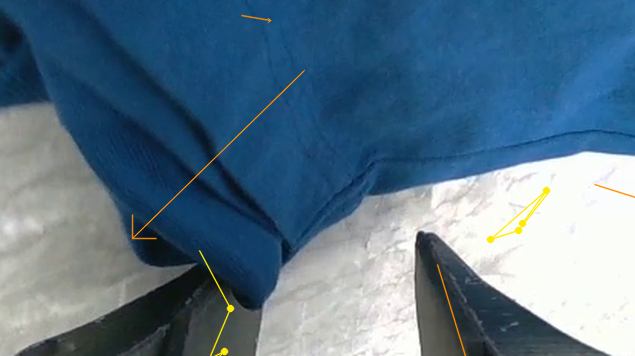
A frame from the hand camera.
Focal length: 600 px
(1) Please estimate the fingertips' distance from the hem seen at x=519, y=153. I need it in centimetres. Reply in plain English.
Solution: Straight-line range from the fingertips to the hem seen at x=519, y=153: 6.2 centimetres.
